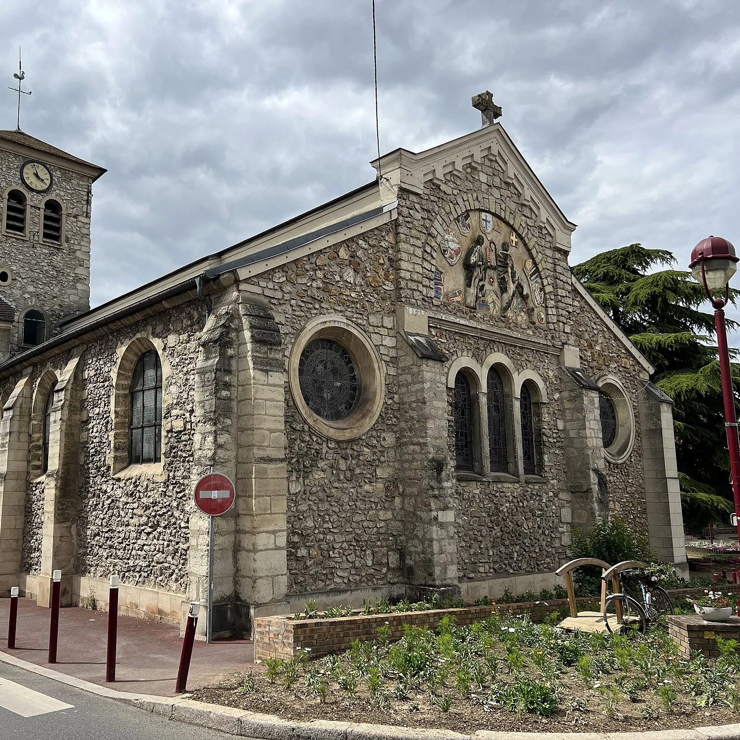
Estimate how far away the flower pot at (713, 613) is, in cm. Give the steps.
Edges: (694, 608), (733, 611)
Real size ≈ 39.8 cm
Apparent size = √((733 − 694)² + (611 − 608)²) = 39 px
Focal length ≈ 660 px
Distance = focal length × real size ÷ apparent size = 660 × 39.8 ÷ 39 = 673.5 cm
